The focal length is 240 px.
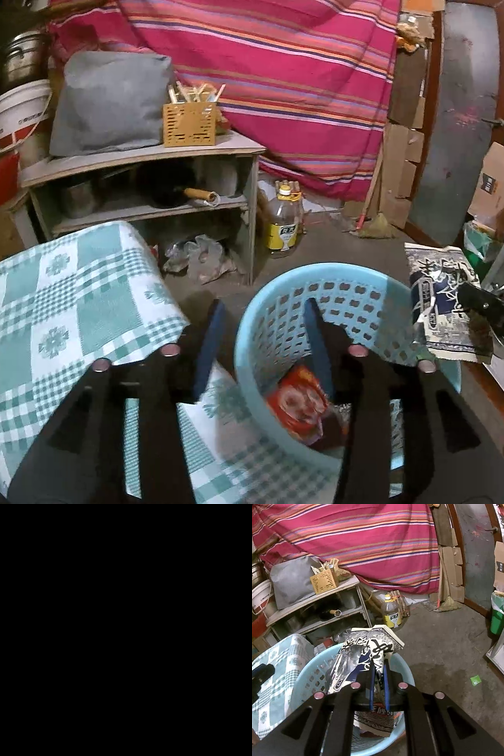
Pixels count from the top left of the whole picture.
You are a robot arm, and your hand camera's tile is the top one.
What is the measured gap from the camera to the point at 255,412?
0.476 feet

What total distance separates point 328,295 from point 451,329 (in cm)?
18.7

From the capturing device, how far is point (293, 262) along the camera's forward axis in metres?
1.11

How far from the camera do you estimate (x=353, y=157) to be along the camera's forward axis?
123.0 cm

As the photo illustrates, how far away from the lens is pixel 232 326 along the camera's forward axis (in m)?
0.81

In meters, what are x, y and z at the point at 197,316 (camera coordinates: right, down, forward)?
(-0.197, 0.235, 0.832)

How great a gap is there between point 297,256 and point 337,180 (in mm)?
530

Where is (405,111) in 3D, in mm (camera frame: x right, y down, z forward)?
(975, -901, 1096)

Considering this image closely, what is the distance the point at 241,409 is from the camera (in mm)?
161

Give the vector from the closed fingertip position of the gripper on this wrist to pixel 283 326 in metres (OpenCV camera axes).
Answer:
(0.035, 0.067, 0.175)

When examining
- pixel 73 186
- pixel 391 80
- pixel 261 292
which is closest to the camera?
pixel 261 292

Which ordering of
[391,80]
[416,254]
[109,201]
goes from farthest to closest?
[391,80] → [109,201] → [416,254]

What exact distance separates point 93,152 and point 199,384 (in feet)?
2.69

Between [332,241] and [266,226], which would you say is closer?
[266,226]

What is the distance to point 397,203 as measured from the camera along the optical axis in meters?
1.37

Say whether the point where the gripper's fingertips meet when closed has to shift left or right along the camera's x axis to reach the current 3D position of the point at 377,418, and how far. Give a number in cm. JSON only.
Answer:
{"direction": "right", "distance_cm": 2.6}

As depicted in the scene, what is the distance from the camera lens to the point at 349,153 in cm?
120.2

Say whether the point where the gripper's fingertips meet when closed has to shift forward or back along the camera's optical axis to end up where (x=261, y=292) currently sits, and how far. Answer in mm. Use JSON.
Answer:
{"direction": "forward", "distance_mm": 114}

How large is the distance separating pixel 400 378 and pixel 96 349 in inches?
10.04

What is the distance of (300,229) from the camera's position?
1284mm

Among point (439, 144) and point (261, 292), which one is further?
point (439, 144)

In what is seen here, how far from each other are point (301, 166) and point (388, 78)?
33.03 inches

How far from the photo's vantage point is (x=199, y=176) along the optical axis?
2.689ft

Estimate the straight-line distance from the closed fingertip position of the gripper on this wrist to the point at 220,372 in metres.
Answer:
0.10

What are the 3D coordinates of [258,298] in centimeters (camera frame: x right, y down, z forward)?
(0.6, 4.6, 23.7)

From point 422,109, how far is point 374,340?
1508mm
